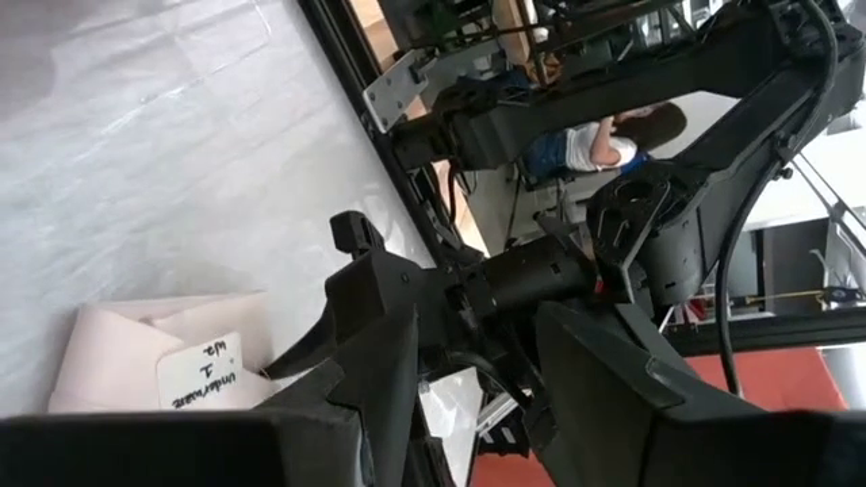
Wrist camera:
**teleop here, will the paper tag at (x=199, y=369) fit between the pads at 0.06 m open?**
yep

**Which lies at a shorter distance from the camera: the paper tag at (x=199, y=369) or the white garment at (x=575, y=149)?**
the paper tag

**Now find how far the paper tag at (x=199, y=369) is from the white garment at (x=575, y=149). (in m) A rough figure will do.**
2.2 m

